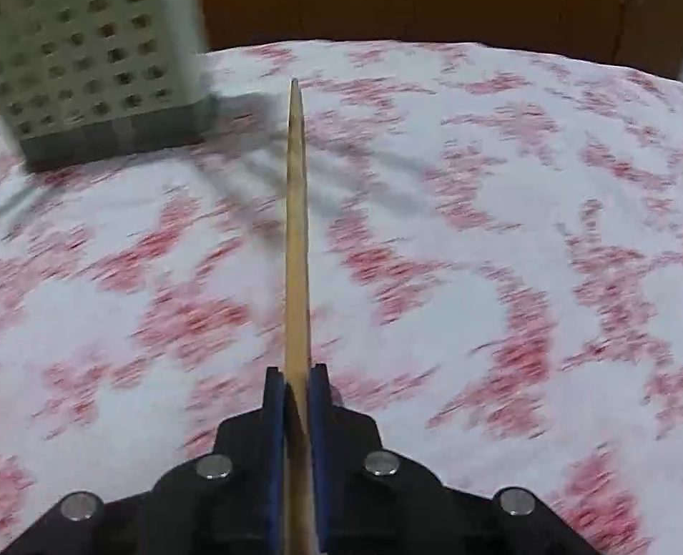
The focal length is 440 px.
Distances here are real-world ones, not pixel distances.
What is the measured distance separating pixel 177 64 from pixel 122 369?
0.148m

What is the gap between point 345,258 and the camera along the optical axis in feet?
0.555

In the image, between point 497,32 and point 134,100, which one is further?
point 497,32

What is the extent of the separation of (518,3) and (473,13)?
0.544 feet

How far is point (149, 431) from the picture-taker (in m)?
0.123

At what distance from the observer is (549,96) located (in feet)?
0.871

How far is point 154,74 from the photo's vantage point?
19.2cm

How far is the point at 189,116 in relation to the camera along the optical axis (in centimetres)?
21.4

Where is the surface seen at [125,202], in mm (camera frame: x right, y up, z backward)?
(-105, 37, -195)

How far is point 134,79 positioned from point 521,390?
0.221m

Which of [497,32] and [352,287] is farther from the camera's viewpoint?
[497,32]

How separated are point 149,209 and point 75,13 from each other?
0.107 meters

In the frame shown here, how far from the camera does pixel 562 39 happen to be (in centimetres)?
121.8

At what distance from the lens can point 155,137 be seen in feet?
0.717

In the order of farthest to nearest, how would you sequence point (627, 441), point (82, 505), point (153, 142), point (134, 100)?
point (153, 142) > point (134, 100) > point (627, 441) > point (82, 505)

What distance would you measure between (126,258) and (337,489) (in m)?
0.142

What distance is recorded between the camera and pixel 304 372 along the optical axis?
12.7 centimetres

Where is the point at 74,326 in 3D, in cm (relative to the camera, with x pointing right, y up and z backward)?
(-10.3, -2.0, -14.8)

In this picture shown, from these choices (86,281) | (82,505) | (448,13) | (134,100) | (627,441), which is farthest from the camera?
(448,13)

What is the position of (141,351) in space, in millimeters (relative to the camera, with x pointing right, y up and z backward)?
(-70, -26, -142)

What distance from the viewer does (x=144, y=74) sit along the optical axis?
18.8 centimetres

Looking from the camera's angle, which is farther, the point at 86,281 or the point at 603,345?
the point at 86,281

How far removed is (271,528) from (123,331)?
111 mm
